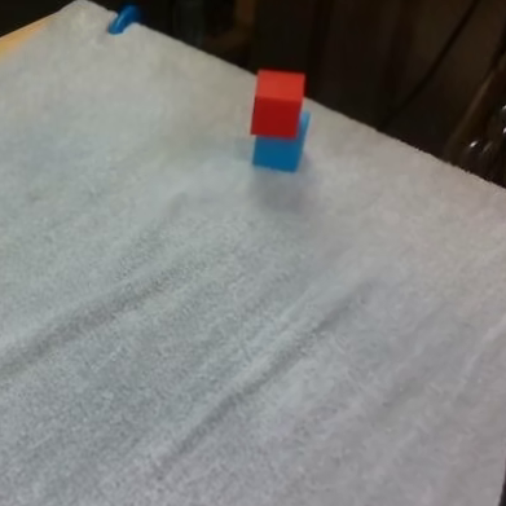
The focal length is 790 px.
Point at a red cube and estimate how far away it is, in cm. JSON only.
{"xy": [280, 91], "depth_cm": 61.0}
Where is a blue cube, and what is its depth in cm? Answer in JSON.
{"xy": [276, 153], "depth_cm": 65.1}
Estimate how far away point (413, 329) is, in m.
0.534
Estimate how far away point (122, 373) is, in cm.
50.0
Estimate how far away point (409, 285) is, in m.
0.565
